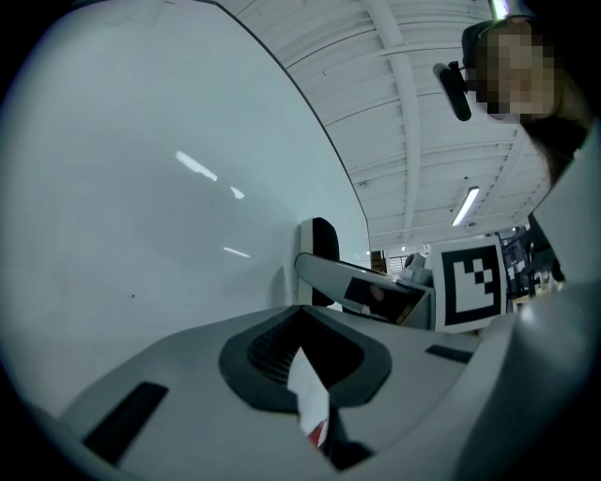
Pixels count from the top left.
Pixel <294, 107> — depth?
26.0 cm
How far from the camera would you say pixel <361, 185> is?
218.2 cm
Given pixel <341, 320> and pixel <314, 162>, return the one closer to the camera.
Pixel <341, 320>
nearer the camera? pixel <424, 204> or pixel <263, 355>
Pixel <263, 355>
